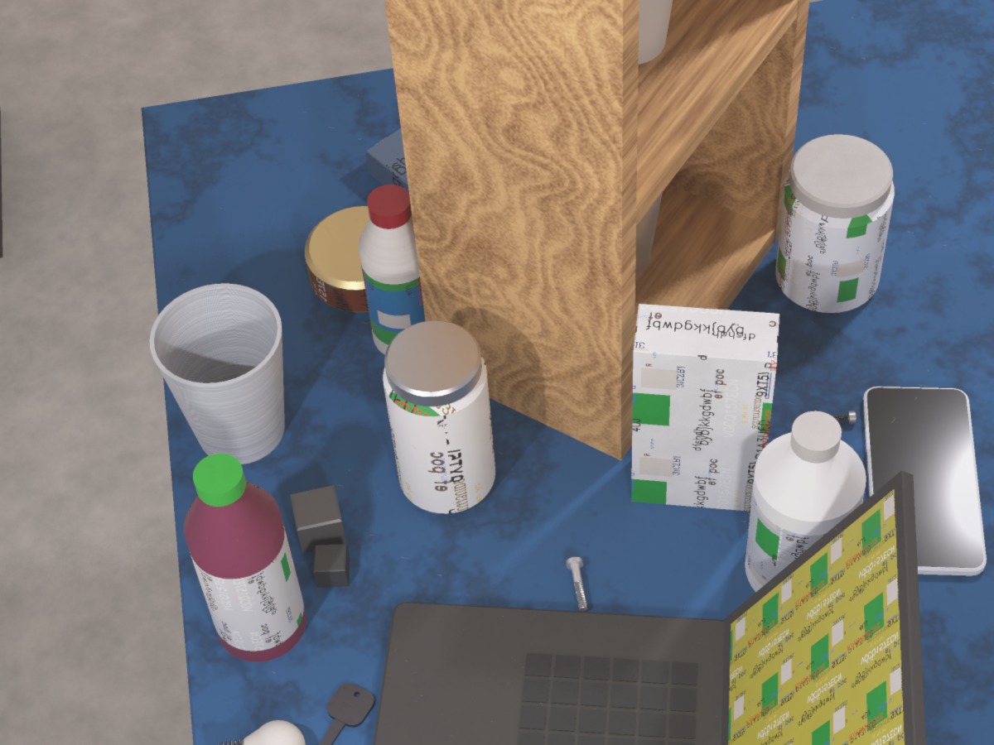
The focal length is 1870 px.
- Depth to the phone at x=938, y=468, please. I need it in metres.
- ~1.3 m
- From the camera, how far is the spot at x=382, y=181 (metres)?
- ~1.5 m
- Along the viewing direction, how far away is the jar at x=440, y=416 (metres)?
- ~1.2 m
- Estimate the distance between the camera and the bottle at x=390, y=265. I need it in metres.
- ~1.3 m
